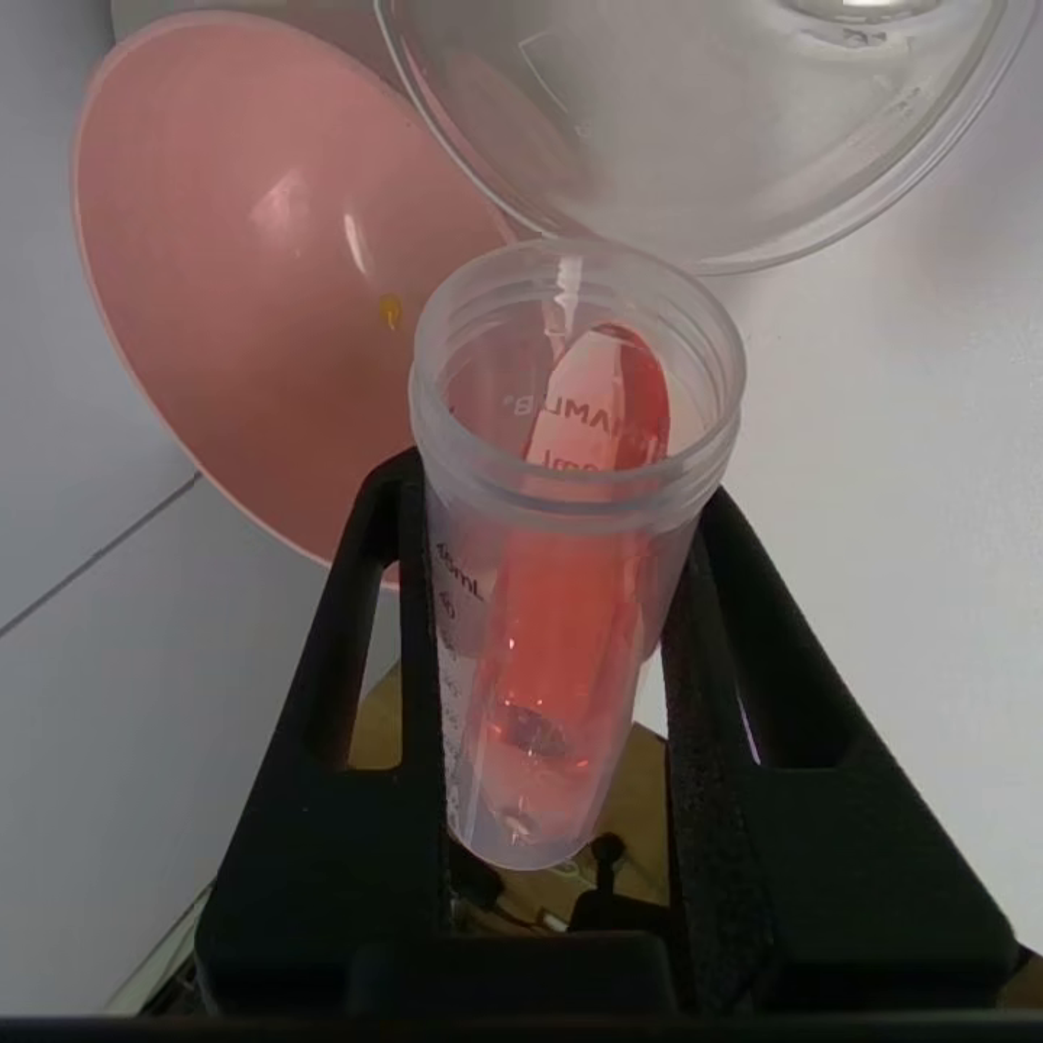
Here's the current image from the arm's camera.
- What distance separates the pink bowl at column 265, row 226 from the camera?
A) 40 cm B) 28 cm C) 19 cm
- B
